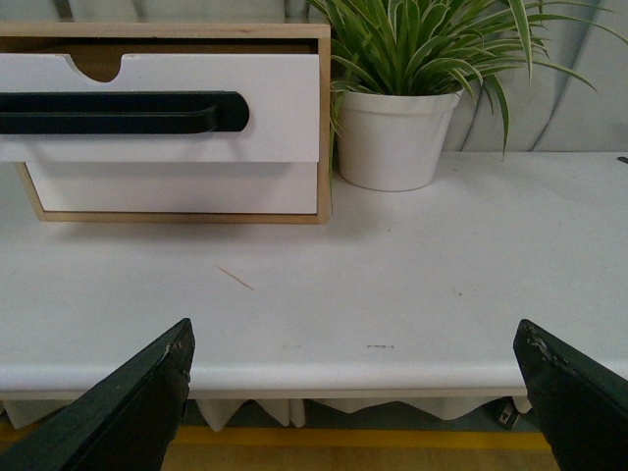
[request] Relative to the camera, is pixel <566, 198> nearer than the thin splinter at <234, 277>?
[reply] No.
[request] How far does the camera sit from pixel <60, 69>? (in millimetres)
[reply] 290 mm.
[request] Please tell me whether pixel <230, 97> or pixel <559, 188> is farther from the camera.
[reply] Pixel <559, 188>.
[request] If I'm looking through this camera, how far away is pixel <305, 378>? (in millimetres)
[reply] 279 mm.
